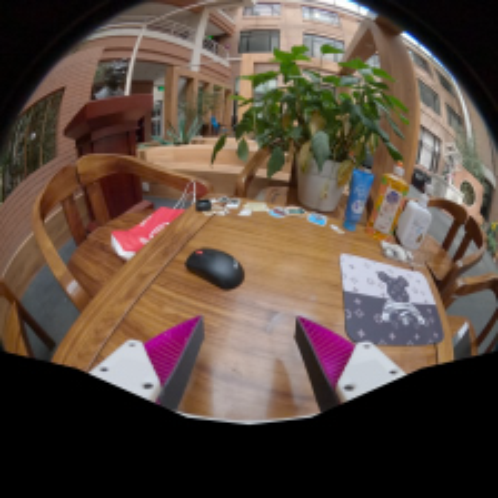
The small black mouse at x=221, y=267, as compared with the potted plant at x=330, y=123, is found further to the left in the image.
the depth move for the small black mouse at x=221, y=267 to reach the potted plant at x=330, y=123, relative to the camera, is farther
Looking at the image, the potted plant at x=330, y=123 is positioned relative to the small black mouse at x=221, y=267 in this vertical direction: up.
